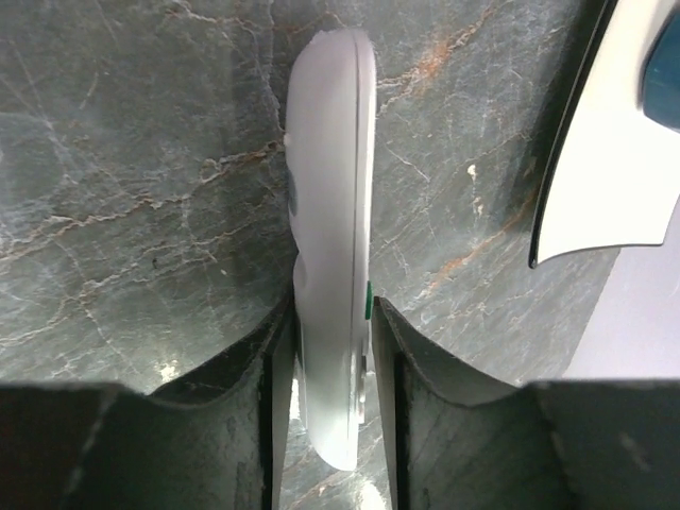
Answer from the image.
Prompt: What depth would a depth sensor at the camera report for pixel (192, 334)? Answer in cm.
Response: 13.3cm

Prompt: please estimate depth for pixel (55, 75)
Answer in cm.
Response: 8.5cm

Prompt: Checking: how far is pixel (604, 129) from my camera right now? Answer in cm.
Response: 21.9cm

